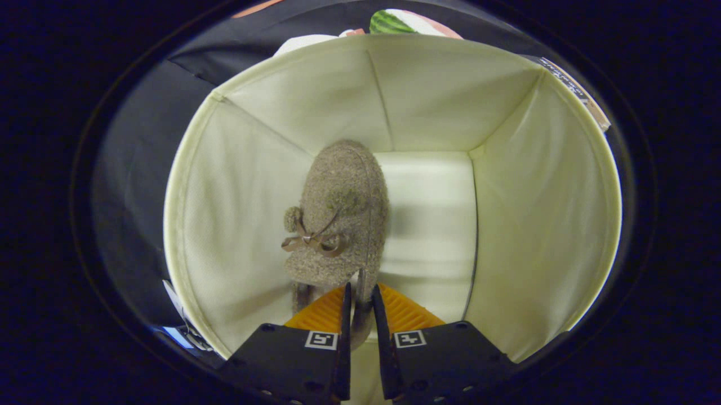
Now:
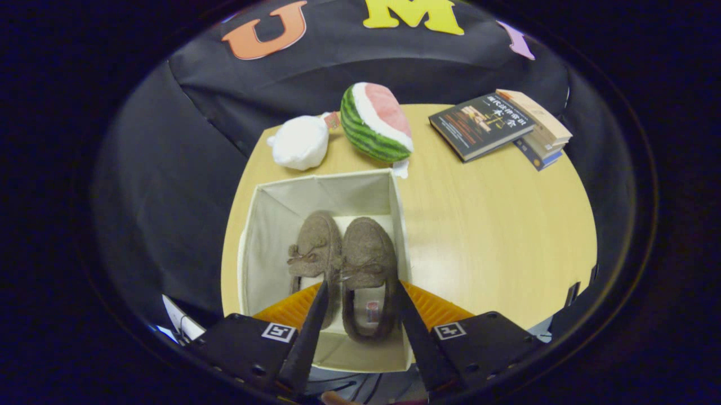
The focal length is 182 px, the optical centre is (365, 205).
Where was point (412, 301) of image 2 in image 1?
on the gripper
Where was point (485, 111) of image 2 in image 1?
out of view
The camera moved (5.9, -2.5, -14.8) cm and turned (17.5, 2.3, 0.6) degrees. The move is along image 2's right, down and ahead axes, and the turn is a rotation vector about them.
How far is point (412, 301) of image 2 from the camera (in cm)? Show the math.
Same point in image 1: it moves with the camera, so can't triangulate
Depth ≈ 10.7 cm
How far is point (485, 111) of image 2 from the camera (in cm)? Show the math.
Same point in image 1: out of view, so can't triangulate
Depth ≈ 34.1 cm
